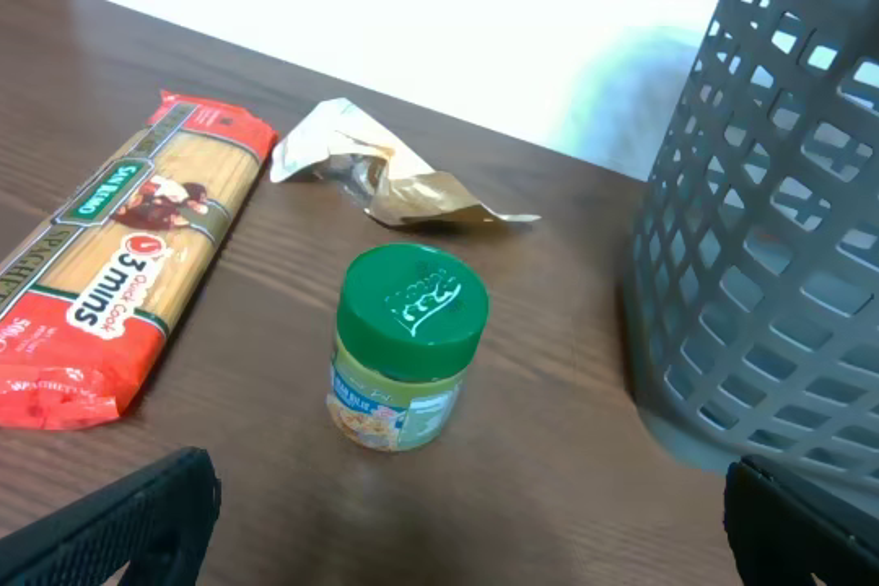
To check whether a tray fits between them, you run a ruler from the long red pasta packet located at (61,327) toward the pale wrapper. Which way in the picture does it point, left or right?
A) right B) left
A
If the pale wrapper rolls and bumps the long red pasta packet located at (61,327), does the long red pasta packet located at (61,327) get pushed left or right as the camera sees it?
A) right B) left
B
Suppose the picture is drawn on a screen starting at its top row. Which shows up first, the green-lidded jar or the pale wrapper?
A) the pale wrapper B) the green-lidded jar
A
